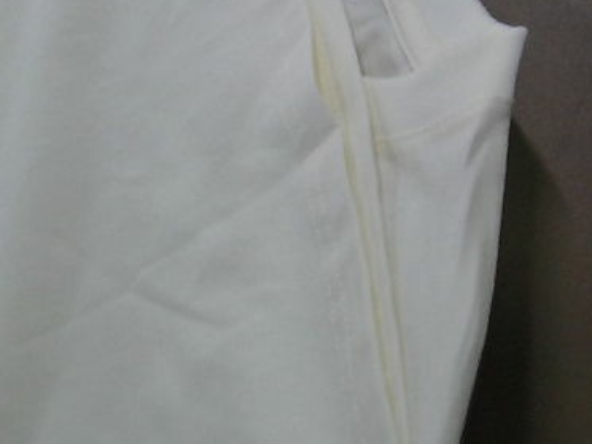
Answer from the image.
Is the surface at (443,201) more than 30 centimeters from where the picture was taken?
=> no
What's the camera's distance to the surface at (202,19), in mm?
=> 289
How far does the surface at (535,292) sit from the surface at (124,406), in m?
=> 0.155
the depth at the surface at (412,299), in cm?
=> 20.8
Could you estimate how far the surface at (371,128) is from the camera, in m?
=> 0.239
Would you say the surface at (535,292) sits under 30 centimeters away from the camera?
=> yes
